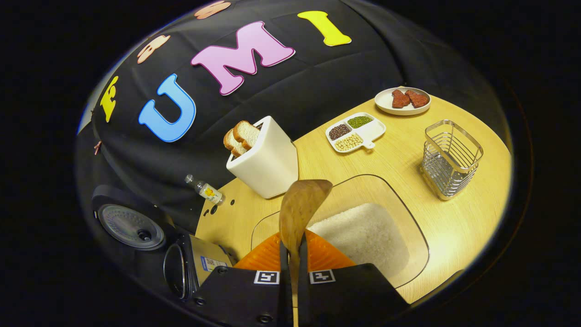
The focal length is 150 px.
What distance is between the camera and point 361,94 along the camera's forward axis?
60.2 cm

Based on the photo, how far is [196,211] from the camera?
2.899 feet

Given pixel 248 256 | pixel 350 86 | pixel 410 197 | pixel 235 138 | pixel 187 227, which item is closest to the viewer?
pixel 248 256

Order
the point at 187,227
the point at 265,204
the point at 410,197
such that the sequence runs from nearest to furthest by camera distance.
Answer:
the point at 410,197
the point at 265,204
the point at 187,227

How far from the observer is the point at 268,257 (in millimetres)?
83

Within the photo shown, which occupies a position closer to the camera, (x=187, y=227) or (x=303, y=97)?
(x=303, y=97)

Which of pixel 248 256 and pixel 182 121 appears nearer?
pixel 248 256

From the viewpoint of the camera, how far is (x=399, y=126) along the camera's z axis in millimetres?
310

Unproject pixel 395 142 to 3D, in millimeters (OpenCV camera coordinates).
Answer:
(256, -60, 291)

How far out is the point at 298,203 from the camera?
10.7 centimetres

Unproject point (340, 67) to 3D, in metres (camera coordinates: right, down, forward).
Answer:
(0.228, -0.506, 0.511)

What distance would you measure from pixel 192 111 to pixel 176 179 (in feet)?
1.535

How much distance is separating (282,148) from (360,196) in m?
0.238

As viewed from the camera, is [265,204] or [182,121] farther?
[182,121]

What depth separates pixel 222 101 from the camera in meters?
0.523

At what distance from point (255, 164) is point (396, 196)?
299 mm

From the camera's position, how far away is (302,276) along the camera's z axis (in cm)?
6.2

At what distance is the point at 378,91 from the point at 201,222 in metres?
1.201

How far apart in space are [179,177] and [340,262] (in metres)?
0.906

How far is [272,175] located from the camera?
352 mm

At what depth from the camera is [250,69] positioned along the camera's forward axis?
46.5 centimetres

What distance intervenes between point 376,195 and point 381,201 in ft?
0.060

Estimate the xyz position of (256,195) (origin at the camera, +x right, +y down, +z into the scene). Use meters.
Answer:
(-0.113, 0.122, 0.474)
